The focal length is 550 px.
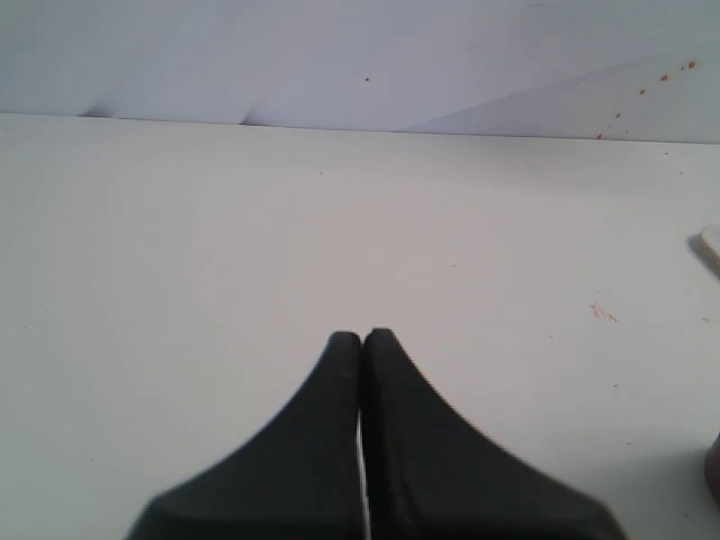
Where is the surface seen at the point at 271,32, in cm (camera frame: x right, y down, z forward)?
(-9.2, -22.7, 59.3)

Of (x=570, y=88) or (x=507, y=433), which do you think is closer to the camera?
(x=507, y=433)

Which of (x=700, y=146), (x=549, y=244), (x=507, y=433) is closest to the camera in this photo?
(x=507, y=433)

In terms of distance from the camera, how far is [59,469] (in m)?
0.29

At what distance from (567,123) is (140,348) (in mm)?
523

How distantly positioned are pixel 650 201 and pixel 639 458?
1.019 feet

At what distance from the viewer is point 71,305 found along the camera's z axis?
39.4cm

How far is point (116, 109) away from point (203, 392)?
17.60 inches

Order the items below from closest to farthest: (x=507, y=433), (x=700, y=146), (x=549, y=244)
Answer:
(x=507, y=433) < (x=549, y=244) < (x=700, y=146)

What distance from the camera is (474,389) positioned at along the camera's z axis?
0.34 metres

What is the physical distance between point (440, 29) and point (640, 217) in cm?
27.8

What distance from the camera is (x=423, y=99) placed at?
25.19 inches

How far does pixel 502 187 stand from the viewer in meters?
0.55

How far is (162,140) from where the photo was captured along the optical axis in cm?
61.8

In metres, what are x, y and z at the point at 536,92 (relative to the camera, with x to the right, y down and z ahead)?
(0.201, -0.171, 0.627)

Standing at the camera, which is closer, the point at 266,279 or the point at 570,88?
the point at 266,279

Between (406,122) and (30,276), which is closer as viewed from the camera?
(30,276)

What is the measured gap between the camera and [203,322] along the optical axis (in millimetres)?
379

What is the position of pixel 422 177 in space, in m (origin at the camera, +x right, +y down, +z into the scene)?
(0.066, -0.069, 0.566)

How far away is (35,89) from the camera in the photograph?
64.0 centimetres

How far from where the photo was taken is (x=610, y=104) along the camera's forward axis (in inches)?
24.80

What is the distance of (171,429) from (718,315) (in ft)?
1.22

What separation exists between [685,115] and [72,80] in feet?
2.27
